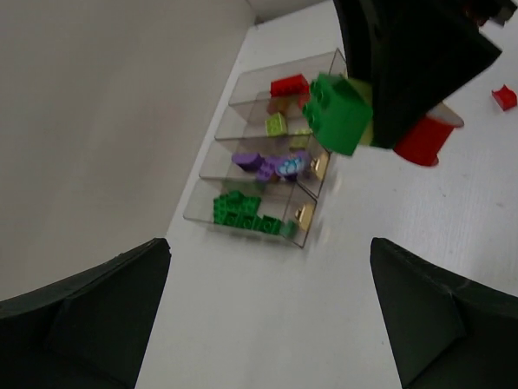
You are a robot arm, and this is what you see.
Question: Pulled directly away from the camera, would the chunky red lego at column 506, row 97 lead the way ahead of the green curved brick at column 338, row 115?
Answer: Yes

Question: From the middle of the image, which direction, left or right, should a sideways sweep go so that it meets the chunky red lego at column 506, row 97 on its way to the border?
Answer: Right

Question: Trimming a strip off just one side edge, which side, right or left, would you crop to cut out the green curved brick at column 338, row 115 but keep the chunky red lego at column 506, row 97?
Answer: Left

Question: If the only one of the green curved brick at column 338, row 115 and the chunky red lego at column 506, row 97 left unmoved is the one nearest the lens, is the green curved brick at column 338, row 115 left unmoved?
Answer: Yes

